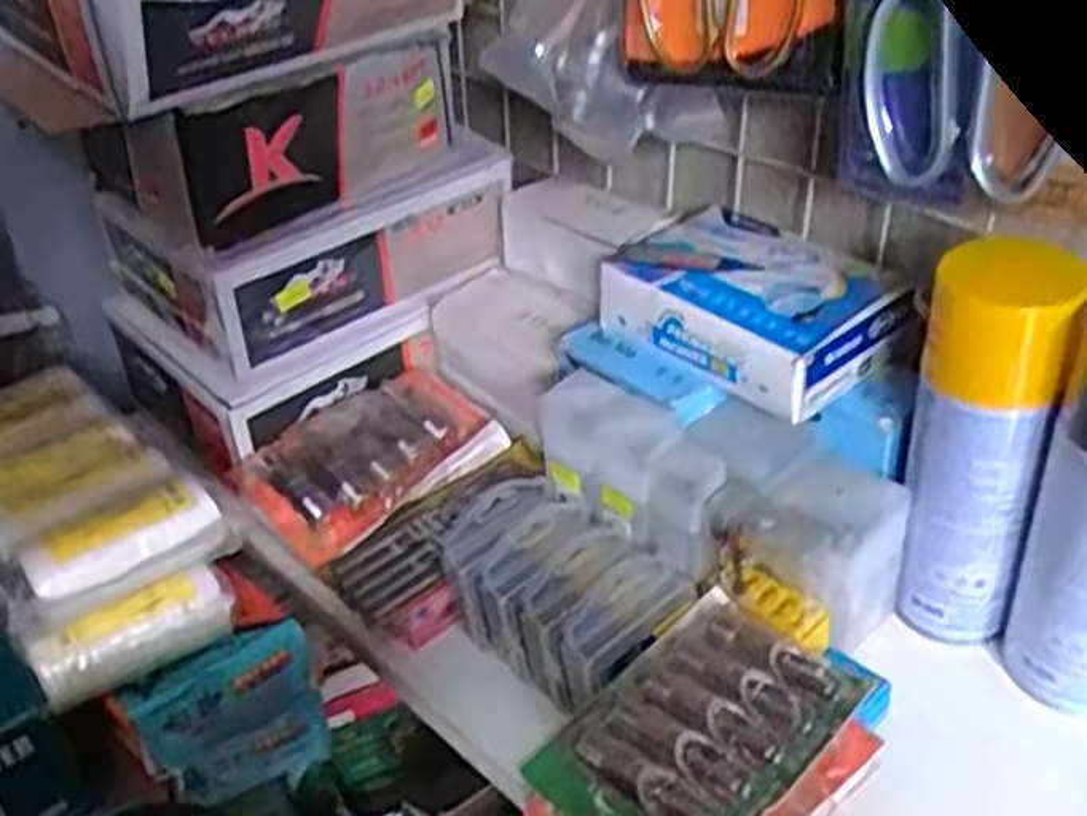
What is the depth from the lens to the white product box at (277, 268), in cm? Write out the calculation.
Edges: (109, 256), (510, 189)
Physical span across the line of sight ≈ 26.1 cm
Span in the image = √((510 − 109)² + (256 − 189)²) = 407 px
Focal length ≈ 1100 px
Depth = focal length × physical span ÷ span in the image = 1100 × 26.1 ÷ 407 = 70.5 cm
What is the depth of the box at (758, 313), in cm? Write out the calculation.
Edges: (629, 245), (883, 362)
Physical span across the line of sight ≈ 15.3 cm
Span in the image = √((883 − 629)² + (362 − 245)²) = 280 px
Depth = focal length × physical span ÷ span in the image = 1100 × 15.3 ÷ 280 = 60.1 cm
